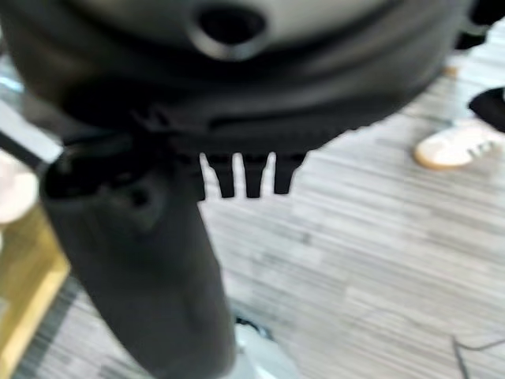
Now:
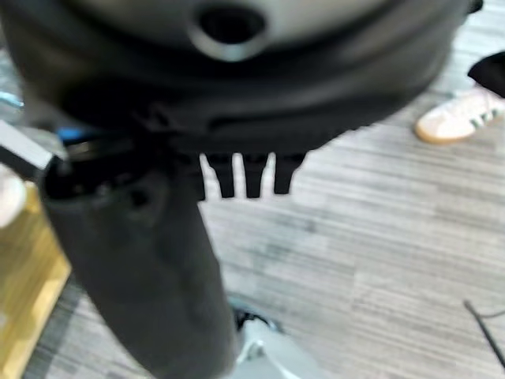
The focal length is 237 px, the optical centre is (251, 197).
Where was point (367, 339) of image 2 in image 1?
[352, 353]
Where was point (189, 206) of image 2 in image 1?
on the gripper
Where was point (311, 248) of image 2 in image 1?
[305, 260]
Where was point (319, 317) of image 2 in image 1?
[308, 327]
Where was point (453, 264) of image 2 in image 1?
[441, 287]
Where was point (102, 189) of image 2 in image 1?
on the gripper
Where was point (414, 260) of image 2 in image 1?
[404, 280]
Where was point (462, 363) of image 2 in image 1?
out of view
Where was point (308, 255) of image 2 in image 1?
[302, 267]
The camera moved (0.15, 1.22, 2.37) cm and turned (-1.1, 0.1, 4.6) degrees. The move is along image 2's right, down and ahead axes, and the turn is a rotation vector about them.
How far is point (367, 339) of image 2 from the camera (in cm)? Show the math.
In image 1: (352, 353)
Lens distortion: small
Corrected for the turn = (352, 353) rotated by (1.1, -0.1, -4.6) degrees = (362, 338)
Shift in x = 362 - 367 = -5 px, too small to triangulate
Depth by eye ≈ 49.6 cm
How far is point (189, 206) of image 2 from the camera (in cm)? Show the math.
In image 1: it moves with the camera, so can't triangulate
Depth by eye ≈ 6.2 cm
